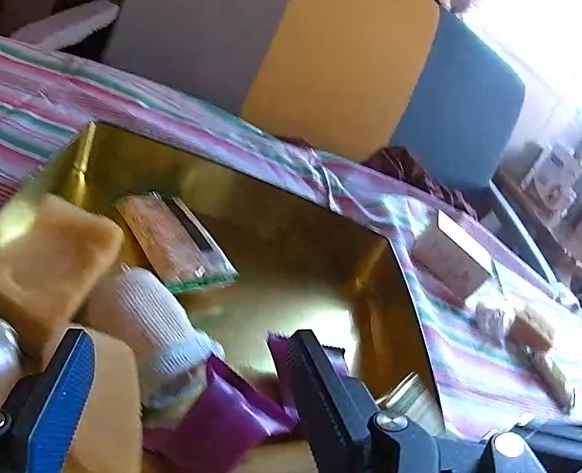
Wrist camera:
Prompt: Find the depth of pixel x=98, y=455.
A. 12.7 centimetres B. 8.6 centimetres C. 5.8 centimetres
Response: A

Prompt: How far off is pixel x=92, y=56 from whoever took this picture?
A. 248.2 centimetres B. 177.1 centimetres C. 90.2 centimetres D. 126.4 centimetres
Response: C

Prompt: Compute the depth of pixel x=64, y=373 in camera coordinates.
A. 8.8 centimetres B. 18.5 centimetres
Response: A

Prompt: what depth is pixel x=229, y=375 at
A. 20.1 centimetres B. 31.6 centimetres C. 49.7 centimetres D. 12.8 centimetres
Response: A

